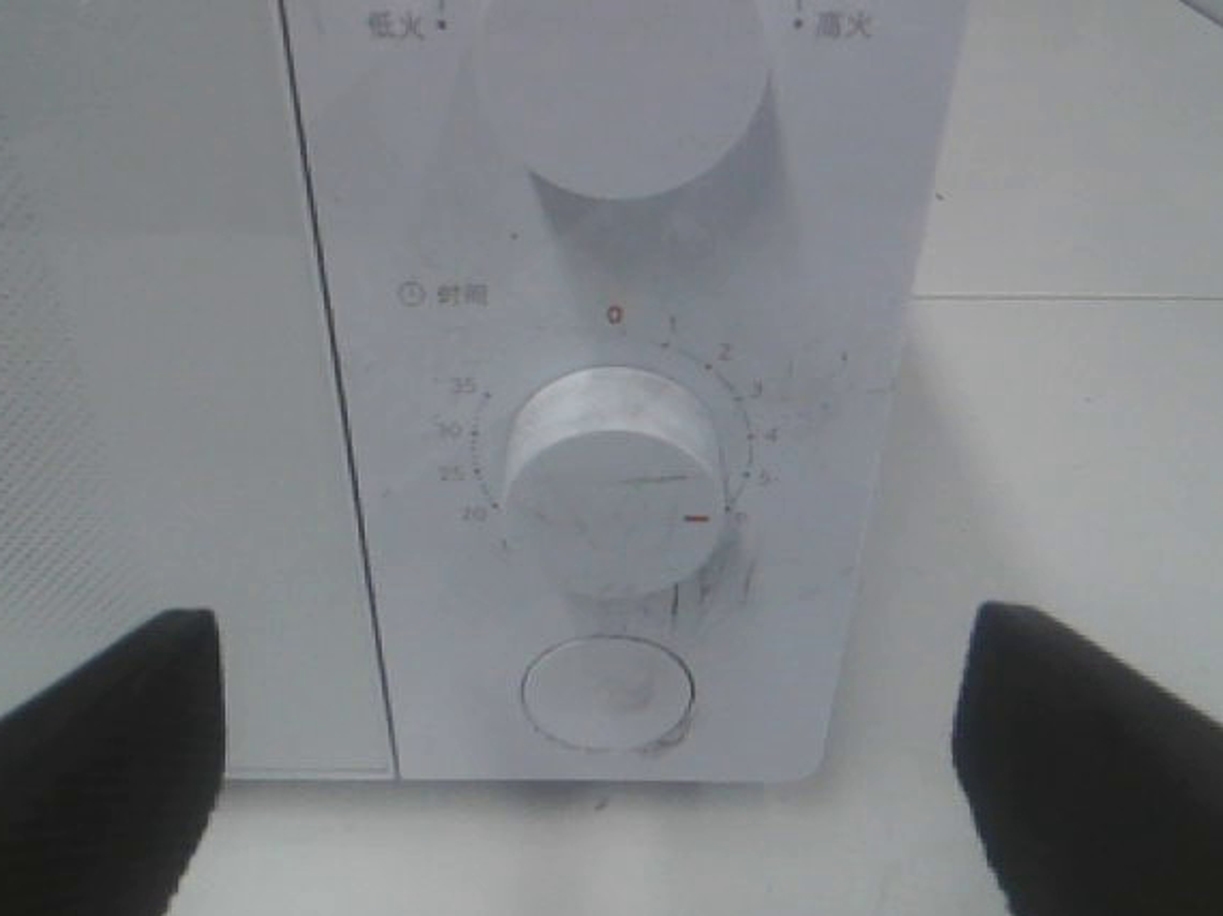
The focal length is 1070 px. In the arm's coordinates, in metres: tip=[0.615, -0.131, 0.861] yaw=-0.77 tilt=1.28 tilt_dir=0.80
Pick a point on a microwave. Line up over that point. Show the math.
Microwave: pixel (408, 301)
Going straight down, the gripper lands: below the image
Error right in the image ≈ -0.029 m
Error up in the image ≈ 0.071 m
Image right, in the arm's axes = (cos(yaw), sin(yaw)) = (cos(-0.77), sin(-0.77)) = (0.718, -0.696)
Image up, in the arm's axes = (-sin(yaw), cos(yaw)) = (0.696, 0.718)
Move = error right · image right + error up · image up = -0.029 · (0.718, -0.696) + 0.071 · (0.696, 0.718) = (0.029, 0.071) m
Goal = tip + move = (0.615, -0.131) + (0.029, 0.071) = (0.644, -0.060) m
Length of the move = √(0.029² + 0.071²) = 0.077 m
Lined up to begin with (within 0.02 m)? 0.077 ≥ 0.02, so no
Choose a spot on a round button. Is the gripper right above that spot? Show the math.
Round button: pixel (608, 691)
Going straight down, the gripper lands: below the image
Error right in the image ≈ 0.007 m
Error up in the image ≈ 0.064 m
Image right, in the arm's axes = (cos(yaw), sin(yaw)) = (cos(-0.77), sin(-0.77)) = (0.718, -0.696)
Image up, in the arm's axes = (-sin(yaw), cos(yaw)) = (0.696, 0.718)
Move = error right · image right + error up · image up = 0.007 · (0.718, -0.696) + 0.064 · (0.696, 0.718) = (0.050, 0.041) m
Goal = tip + move = (0.615, -0.131) + (0.050, 0.041) = (0.665, -0.090) m
Length of the move = √(0.050² + 0.041²) = 0.065 m
Lined up (within 0.02 m)? 0.065 ≥ 0.02, so no
